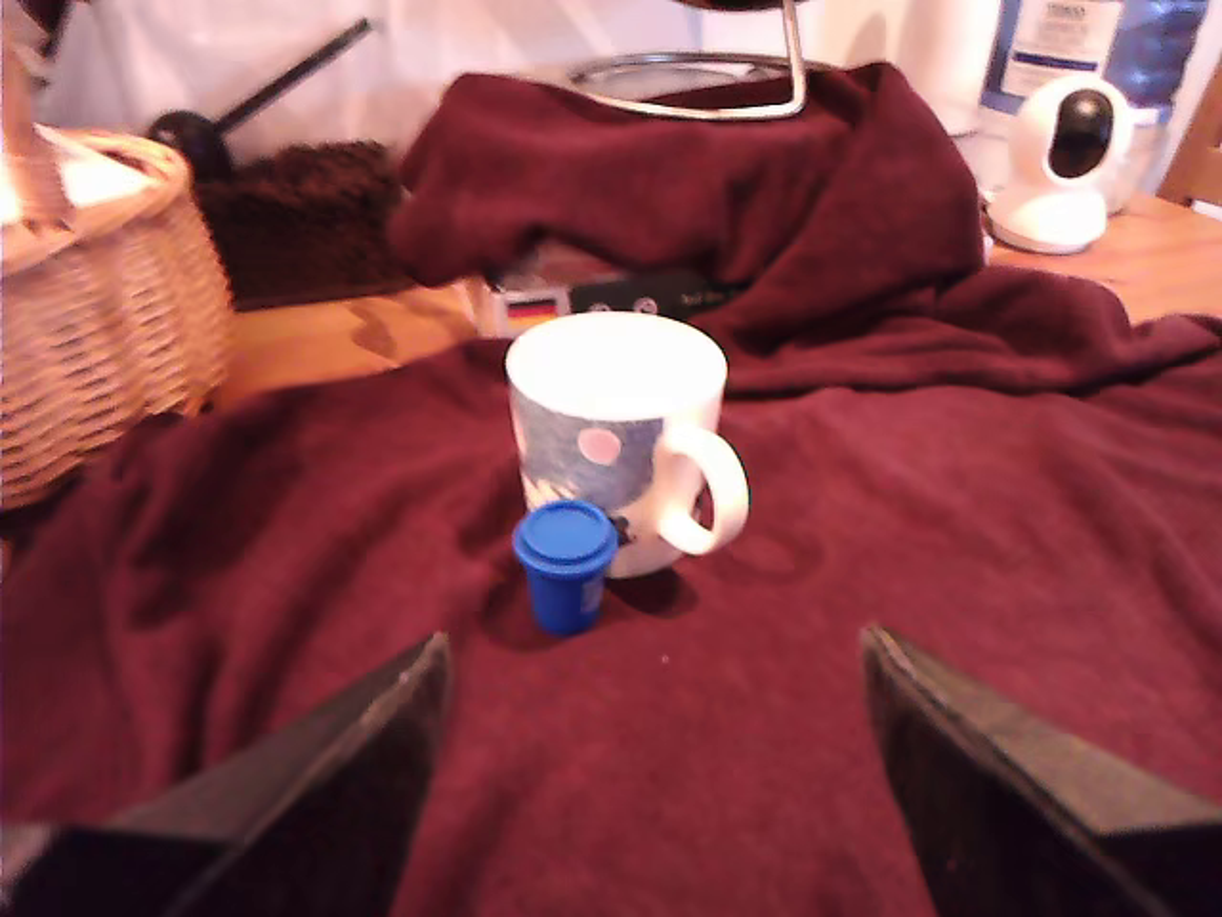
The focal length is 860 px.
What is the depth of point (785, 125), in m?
0.458
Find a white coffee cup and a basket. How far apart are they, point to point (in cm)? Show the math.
White coffee cup: at (613, 390), depth: about 32.3 cm
Basket: at (117, 295), depth: about 35.5 cm
Difference in the image plane: about 20.8 cm
Depth difference = 35.5 - 32.3 = 3.2 cm
Straight-line distance = sqrt(difference in the image plane^2 + depth difference^2) = sqrt(20.8^2 + 3.2^2) = 21.0 cm
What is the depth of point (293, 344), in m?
0.507
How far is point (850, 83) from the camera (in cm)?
47.1
